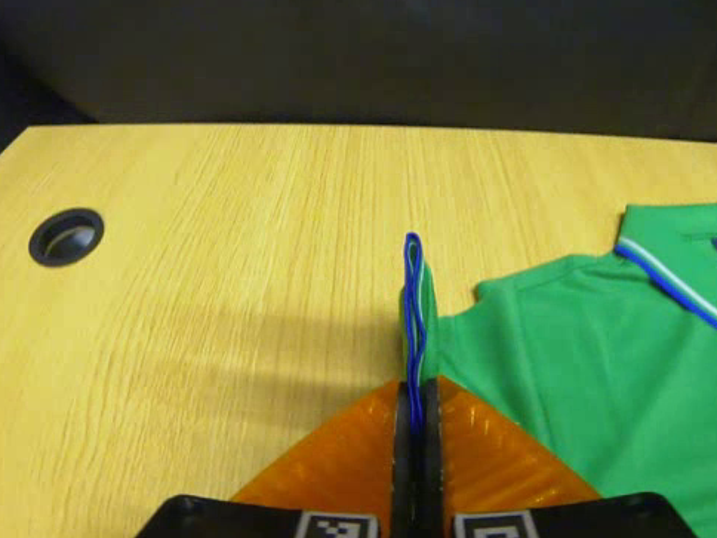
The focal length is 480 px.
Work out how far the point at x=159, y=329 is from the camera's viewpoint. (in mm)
209mm

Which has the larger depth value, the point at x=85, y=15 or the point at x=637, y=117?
The point at x=637, y=117

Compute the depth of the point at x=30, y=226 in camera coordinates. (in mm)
256mm

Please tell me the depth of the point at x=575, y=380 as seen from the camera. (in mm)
183mm

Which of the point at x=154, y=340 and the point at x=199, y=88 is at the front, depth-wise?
The point at x=154, y=340

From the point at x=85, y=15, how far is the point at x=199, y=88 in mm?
117mm

